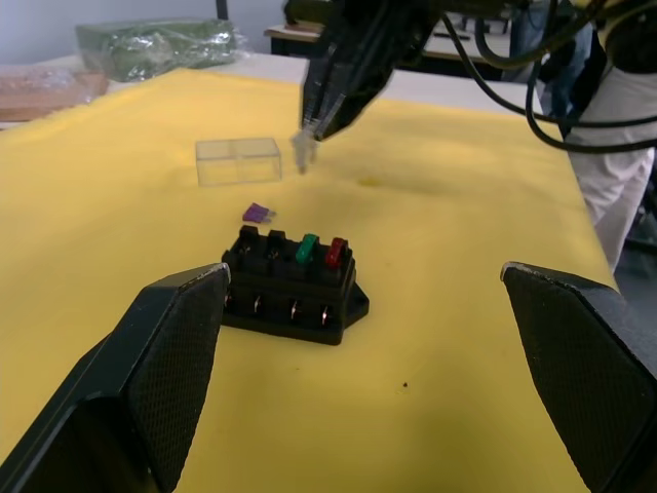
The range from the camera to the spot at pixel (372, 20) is 163 mm.
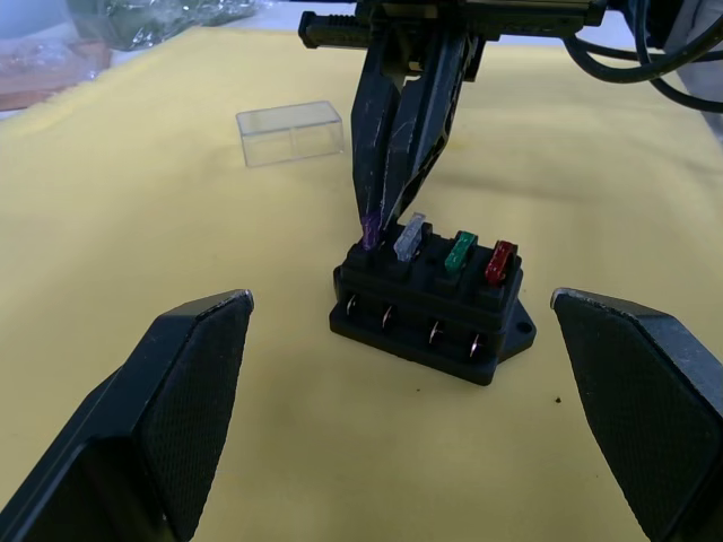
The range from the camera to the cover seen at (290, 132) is 305 mm.
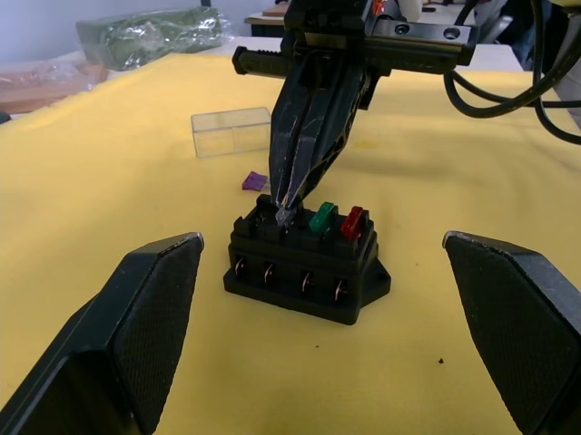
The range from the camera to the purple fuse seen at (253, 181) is 266 mm.
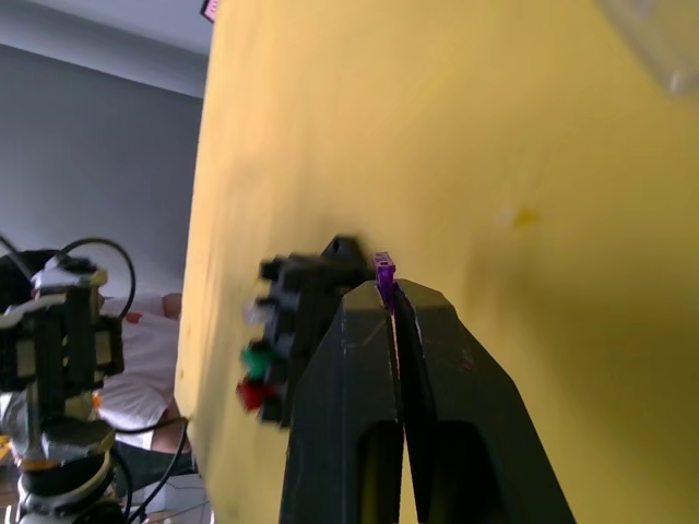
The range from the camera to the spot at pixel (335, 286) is 160 mm.
